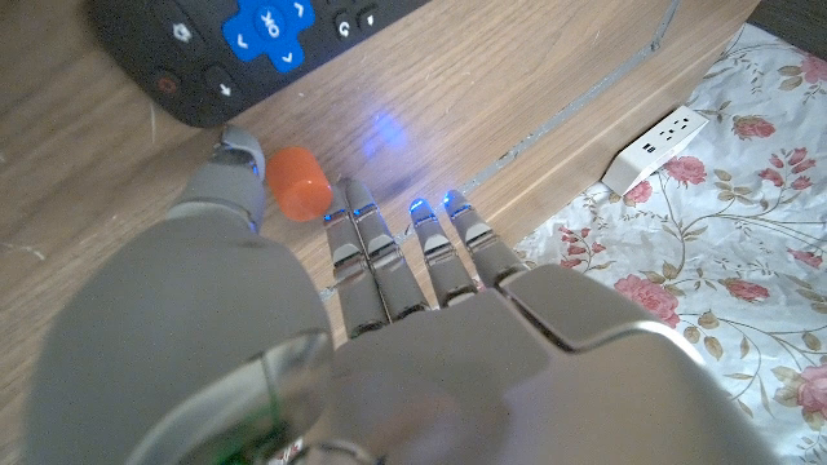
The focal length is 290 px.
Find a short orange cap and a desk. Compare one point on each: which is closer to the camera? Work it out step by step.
Short orange cap: at (300, 184), depth ≈ 13.5 cm
Desk: at (556, 89), depth ≈ 23.9 cm
Comparison: 13.5 < 23.9
Closer to the camera: short orange cap
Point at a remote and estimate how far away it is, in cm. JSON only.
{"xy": [246, 38], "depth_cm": 8.9}
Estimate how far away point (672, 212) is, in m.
0.461
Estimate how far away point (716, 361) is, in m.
0.349
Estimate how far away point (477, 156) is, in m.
0.244
